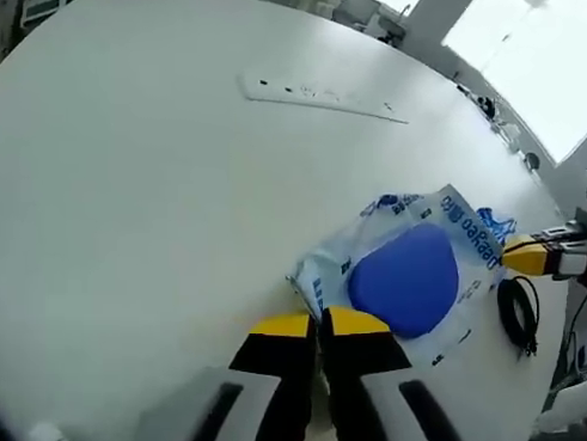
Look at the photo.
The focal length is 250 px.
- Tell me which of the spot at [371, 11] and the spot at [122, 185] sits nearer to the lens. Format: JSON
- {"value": "spot at [122, 185]"}
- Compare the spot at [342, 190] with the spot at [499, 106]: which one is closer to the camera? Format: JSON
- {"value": "spot at [342, 190]"}
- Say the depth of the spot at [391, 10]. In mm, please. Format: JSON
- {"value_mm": 2212}
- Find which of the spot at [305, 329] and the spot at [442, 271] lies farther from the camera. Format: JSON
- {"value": "spot at [442, 271]"}
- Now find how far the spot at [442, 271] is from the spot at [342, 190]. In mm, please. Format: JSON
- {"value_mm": 117}
